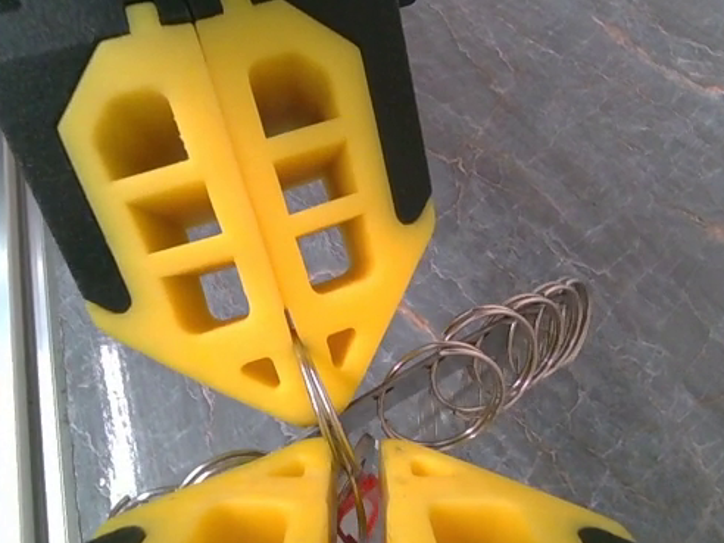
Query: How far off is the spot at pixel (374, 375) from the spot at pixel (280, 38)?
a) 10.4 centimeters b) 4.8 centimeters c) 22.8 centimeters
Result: c)
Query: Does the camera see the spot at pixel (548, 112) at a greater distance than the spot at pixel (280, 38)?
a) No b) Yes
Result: b)
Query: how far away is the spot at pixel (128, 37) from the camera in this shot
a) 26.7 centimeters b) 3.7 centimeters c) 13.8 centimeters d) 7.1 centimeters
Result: d)
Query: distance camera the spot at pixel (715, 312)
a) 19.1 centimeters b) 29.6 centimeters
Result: b)
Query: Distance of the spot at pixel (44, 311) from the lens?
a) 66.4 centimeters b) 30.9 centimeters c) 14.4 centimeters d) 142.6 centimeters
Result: b)
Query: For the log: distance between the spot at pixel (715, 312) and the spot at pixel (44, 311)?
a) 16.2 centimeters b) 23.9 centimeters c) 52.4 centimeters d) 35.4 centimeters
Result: d)
